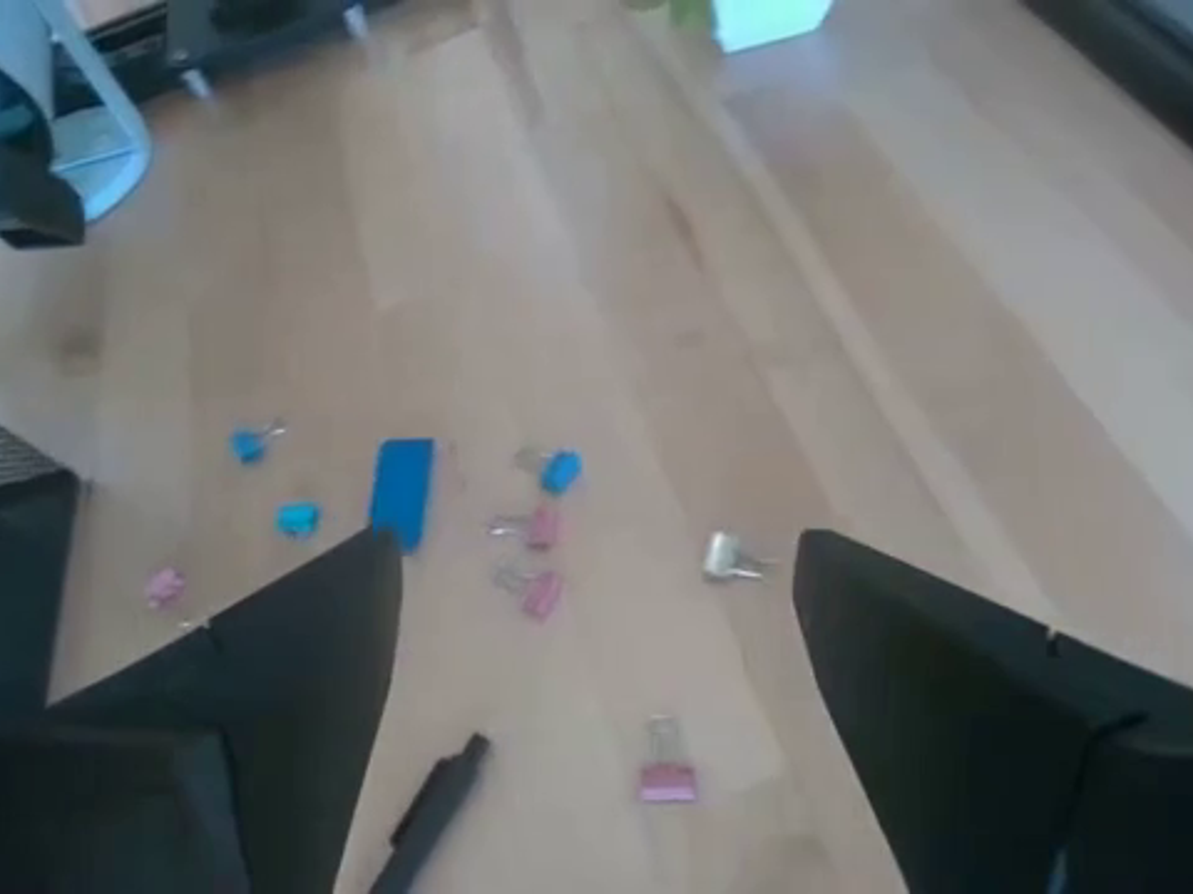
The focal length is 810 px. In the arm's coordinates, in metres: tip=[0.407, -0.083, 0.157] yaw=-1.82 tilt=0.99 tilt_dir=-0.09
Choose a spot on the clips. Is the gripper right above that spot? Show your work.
Clips: pixel (538, 532)
Spot straight below the gripper: (692, 809)
Error right in the picture ≈ -0.046 m
Error up in the picture ≈ 0.096 m
Picture right, in the arm's axes = (cos(yaw), sin(yaw)) = (cos(-1.82), sin(-1.82)) = (-0.247, -0.969)
Picture up, in the arm's axes = (-sin(yaw), cos(yaw)) = (0.969, -0.247)
Move = error right * picture right + error up * picture up = -0.046 * (-0.247, -0.969) + 0.096 * (0.969, -0.247) = (0.104, 0.021) m
Goal = tip + move = (0.407, -0.083) + (0.104, 0.021) = (0.511, -0.062) m
Distance to move = sqrt(0.104^2 + 0.021^2) = 0.106 m
Lined up (within 0.02 m)? 0.106 >= 0.02, so no
